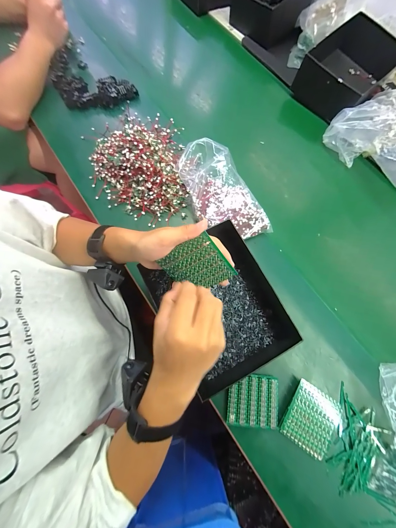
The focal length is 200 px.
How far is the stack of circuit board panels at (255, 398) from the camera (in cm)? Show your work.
Endpoints: (252, 374), (252, 427)
Actual size ≈ 9.5 cm
Size in pixels = 427 - 374 = 53 px
Distance = focal length * actual size / size in pixels = 200 * 9.5 / 53 = 35.8 cm
